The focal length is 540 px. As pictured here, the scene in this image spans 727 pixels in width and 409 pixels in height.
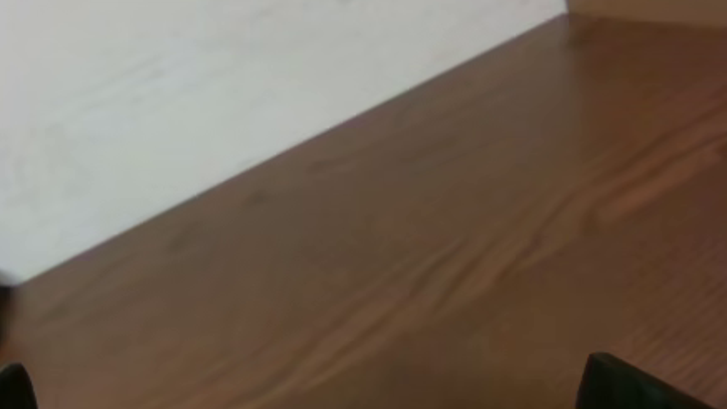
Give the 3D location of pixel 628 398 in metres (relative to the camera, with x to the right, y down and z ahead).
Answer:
(0.040, 0.030, 0.088)

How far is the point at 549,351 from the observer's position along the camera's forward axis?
296 mm

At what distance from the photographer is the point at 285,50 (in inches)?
23.02

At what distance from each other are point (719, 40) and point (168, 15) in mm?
516

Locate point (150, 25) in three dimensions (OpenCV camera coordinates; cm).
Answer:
(-21.3, -17.9, 52.0)

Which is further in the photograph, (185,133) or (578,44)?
(578,44)

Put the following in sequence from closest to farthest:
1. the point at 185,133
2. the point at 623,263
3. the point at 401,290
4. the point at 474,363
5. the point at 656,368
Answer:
the point at 656,368, the point at 474,363, the point at 623,263, the point at 401,290, the point at 185,133

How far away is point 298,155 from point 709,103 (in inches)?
14.73

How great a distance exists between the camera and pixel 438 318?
338mm

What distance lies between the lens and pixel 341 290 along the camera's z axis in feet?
1.27

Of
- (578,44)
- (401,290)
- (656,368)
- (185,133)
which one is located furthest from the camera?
(578,44)

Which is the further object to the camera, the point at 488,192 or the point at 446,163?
the point at 446,163

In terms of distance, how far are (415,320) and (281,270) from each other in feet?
0.44

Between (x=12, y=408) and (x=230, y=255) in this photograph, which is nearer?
(x=12, y=408)

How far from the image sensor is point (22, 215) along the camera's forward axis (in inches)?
20.99

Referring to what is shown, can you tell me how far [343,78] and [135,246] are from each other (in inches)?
11.72

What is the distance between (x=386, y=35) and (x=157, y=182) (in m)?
0.31

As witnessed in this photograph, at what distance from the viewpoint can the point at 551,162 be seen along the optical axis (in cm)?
44.7

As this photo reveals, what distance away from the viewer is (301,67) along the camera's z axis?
60.0 centimetres

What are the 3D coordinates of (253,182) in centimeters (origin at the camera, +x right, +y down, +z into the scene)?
(-12.1, -2.5, 58.5)

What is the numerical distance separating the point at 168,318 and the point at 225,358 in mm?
85

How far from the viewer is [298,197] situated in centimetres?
52.4

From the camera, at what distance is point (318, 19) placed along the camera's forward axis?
0.59m
